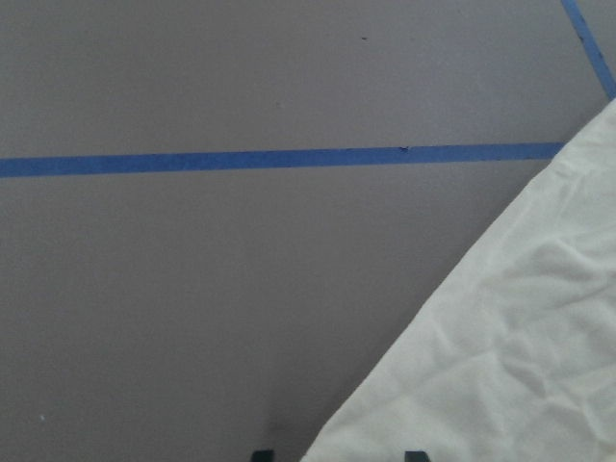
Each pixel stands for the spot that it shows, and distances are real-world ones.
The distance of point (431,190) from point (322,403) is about 11.1 centimetres.
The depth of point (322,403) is 17.0 centimetres.
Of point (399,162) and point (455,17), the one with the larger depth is point (455,17).
